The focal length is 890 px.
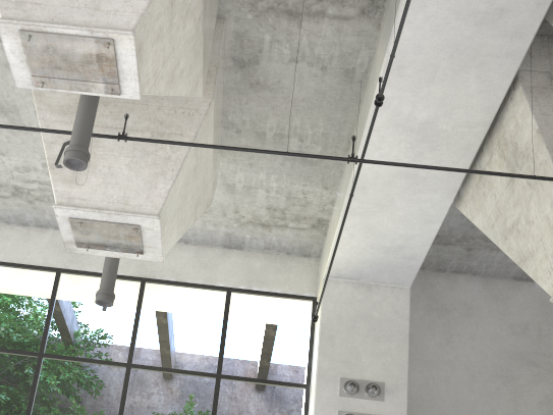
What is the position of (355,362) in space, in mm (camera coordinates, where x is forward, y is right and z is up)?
(13950, 1232, -2414)

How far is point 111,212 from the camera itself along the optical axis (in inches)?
364

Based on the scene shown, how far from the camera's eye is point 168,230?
9.99 metres

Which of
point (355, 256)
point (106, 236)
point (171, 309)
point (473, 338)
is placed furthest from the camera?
point (171, 309)

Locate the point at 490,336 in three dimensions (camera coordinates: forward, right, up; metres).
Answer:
(15.21, 3.55, -2.17)

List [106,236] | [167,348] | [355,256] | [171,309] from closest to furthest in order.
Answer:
1. [106,236]
2. [355,256]
3. [171,309]
4. [167,348]

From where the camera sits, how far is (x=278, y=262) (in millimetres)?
15611

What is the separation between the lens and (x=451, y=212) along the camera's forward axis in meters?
14.0

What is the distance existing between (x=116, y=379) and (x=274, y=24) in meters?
23.8

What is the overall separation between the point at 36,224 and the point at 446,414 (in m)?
7.67

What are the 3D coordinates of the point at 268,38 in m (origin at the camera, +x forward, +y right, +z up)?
(10.93, -0.11, 2.01)

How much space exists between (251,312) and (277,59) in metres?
20.2

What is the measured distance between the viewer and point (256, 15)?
10614mm

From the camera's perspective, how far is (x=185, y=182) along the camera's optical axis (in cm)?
1006

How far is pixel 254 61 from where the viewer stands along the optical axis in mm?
11315

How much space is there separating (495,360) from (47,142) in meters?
8.73

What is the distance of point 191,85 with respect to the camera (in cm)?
889

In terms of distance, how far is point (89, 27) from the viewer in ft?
22.0

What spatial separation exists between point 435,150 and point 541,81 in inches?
62.7

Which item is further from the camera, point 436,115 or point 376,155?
point 376,155

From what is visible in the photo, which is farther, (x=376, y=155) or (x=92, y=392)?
(x=92, y=392)

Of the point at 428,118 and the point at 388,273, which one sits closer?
the point at 428,118

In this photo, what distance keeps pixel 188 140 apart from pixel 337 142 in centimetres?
339
